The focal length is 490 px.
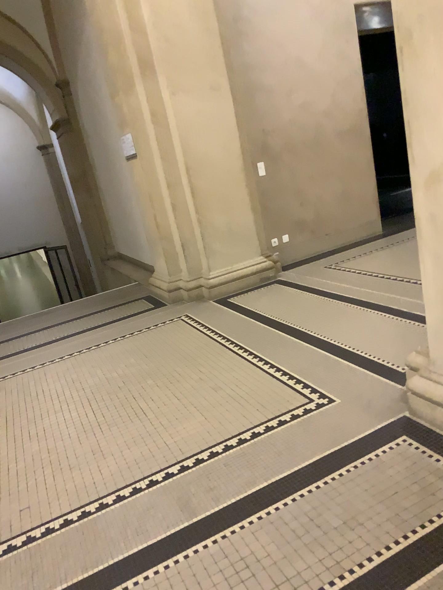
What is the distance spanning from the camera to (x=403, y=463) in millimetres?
2053

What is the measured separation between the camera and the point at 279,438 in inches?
95.4

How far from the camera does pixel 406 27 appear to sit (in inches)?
72.4

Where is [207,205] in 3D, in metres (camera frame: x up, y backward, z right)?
(0.85, -5.00, -0.13)

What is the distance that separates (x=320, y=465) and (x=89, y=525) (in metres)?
1.03

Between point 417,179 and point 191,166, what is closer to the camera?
point 417,179

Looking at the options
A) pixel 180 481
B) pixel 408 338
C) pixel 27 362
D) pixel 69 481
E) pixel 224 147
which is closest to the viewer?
pixel 180 481

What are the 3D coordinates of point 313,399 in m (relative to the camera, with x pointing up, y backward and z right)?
(-0.62, -2.72, 0.52)

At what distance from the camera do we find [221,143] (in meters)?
4.88

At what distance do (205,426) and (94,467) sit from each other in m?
0.61

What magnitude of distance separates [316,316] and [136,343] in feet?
5.14

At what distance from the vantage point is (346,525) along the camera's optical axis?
70.6 inches

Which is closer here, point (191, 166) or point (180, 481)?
point (180, 481)

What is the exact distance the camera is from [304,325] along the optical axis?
381cm

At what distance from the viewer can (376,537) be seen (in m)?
1.72

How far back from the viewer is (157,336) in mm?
4320

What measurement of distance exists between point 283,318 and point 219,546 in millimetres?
2394

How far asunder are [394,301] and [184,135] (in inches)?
103

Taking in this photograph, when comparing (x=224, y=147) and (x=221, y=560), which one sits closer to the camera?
(x=221, y=560)

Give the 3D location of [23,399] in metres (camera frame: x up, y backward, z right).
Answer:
(-0.81, -3.58, -1.45)

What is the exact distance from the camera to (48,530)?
212cm

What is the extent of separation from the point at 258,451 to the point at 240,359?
3.78ft

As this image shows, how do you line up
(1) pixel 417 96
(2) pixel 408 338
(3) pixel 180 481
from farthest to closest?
1. (2) pixel 408 338
2. (3) pixel 180 481
3. (1) pixel 417 96
